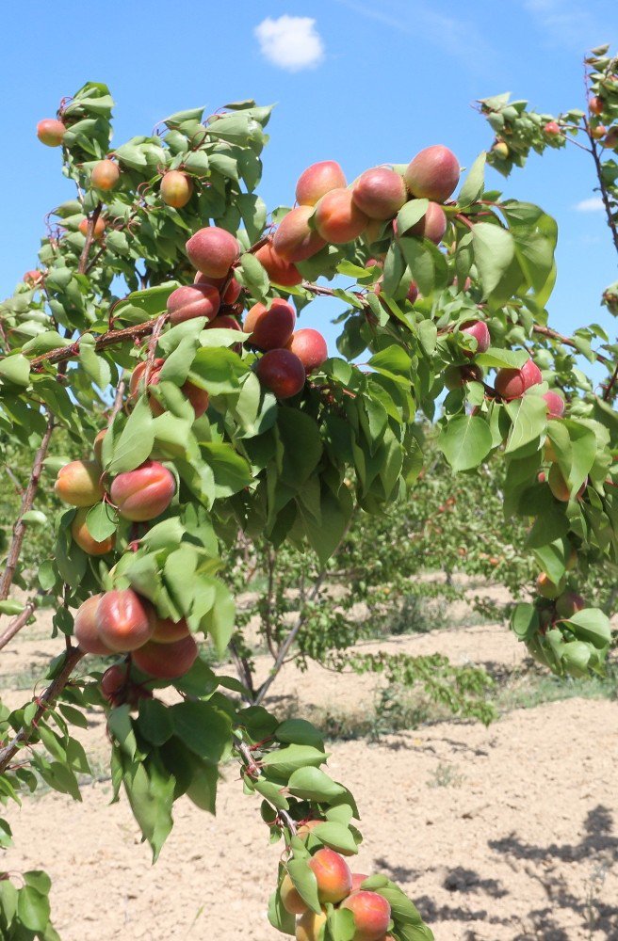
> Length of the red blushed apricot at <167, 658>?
Maybe 4.8 cm.
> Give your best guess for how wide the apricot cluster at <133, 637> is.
Probably around 9.2 cm.
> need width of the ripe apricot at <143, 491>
Approximately 4.7 cm.
